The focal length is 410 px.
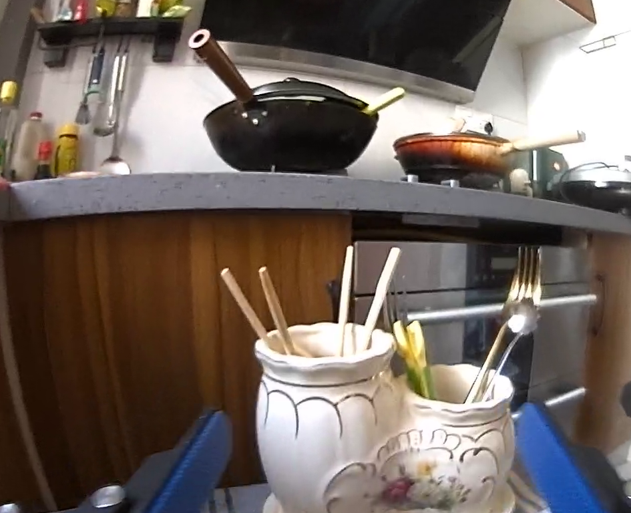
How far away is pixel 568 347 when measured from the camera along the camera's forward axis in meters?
0.751

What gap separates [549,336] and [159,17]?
1166 millimetres

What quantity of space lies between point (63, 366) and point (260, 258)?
29.3 centimetres

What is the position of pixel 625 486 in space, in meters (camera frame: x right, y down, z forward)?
(0.067, 0.050, 0.060)

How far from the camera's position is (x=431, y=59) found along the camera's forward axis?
1.139m

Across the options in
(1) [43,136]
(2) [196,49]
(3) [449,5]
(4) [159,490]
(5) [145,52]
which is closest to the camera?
(4) [159,490]

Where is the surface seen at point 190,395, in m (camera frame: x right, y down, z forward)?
(-0.165, 0.173, 0.491)

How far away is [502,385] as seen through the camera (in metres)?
0.245

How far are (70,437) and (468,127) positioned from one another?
140.7cm

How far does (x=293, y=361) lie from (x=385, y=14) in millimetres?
1119

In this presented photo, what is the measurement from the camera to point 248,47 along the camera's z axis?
0.987 meters

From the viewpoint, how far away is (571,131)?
28.42 inches

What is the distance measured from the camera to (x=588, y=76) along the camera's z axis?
111.4 centimetres

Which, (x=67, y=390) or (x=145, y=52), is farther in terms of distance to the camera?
(x=145, y=52)

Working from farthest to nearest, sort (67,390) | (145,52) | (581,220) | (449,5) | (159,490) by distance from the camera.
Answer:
1. (449,5)
2. (145,52)
3. (581,220)
4. (67,390)
5. (159,490)

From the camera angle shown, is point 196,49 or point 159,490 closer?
point 159,490

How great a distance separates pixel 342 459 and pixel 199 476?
0.138m

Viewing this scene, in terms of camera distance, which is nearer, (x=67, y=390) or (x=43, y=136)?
(x=67, y=390)

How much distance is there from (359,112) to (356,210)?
11.50 inches

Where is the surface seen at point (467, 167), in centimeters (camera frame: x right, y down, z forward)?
(34.6, -21.5, 90.0)

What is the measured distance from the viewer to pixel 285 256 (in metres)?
0.530

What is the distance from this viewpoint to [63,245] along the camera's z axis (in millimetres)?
430

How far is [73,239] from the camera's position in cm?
43.5
